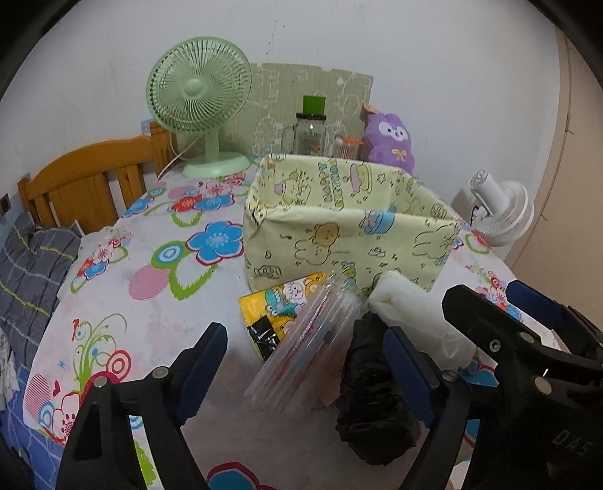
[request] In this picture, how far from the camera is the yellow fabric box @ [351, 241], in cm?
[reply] The camera is 18.5cm from the yellow fabric box @ [351, 241].
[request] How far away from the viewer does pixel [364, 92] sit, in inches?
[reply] Around 20.6in.
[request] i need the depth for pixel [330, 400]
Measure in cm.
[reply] Approximately 15.1cm.
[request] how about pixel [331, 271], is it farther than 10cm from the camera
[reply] Yes.
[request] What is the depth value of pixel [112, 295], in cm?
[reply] Somewhere near 20.1cm.
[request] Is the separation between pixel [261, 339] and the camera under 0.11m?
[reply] No.
